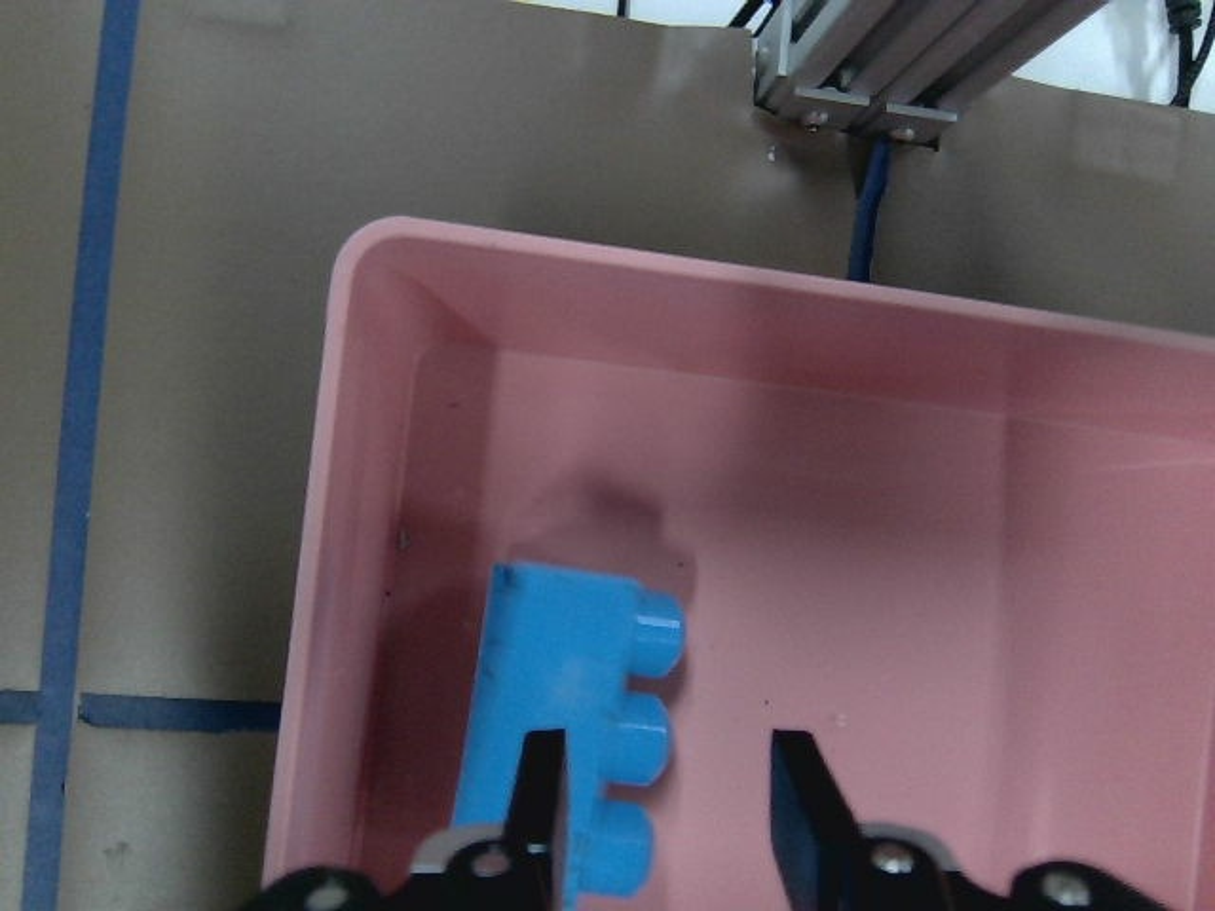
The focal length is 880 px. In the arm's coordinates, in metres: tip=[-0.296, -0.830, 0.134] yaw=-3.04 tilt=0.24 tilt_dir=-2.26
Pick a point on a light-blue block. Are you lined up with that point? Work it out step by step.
Light-blue block: at (566, 634)
Going straight down, the gripper lands at: (607, 680)
Offset right in the picture ≈ -0.011 m
Offset up in the picture ≈ 0.013 m
Picture right, in the arm's axes = (cos(yaw), sin(yaw)) = (cos(-3.04), sin(-3.04)) = (-0.995, -0.101)
Picture up, in the arm's axes = (-sin(yaw), cos(yaw)) = (0.101, -0.995)
Move = offset right · picture right + offset up · picture up = -0.011 · (-0.995, -0.101) + 0.013 · (0.101, -0.995) = (0.012, -0.012) m
Goal = tip + move = (-0.296, -0.830) + (0.012, -0.012) = (-0.284, -0.842) m
Distance to move = √(0.012² + (-0.012)²) = 0.017 m
Lined up (within 0.02 m)? 0.017 < 0.02, so yes
